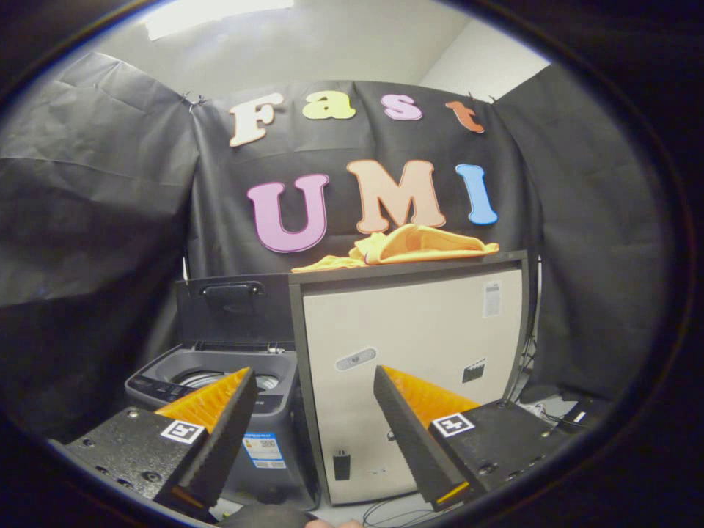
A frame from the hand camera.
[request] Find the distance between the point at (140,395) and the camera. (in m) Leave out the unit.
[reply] 0.25
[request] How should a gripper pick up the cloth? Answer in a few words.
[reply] Pinch a raised fold and lift
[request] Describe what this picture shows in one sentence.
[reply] A fisheye view shows two gripper jaws in front of an open top-loading washing machine and a beige cabinet with an orange cloth on top, with colorful letters spelling "Fast UMI" on a black backdrop.
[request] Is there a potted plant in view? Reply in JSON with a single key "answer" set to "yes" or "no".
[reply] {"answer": "no"}
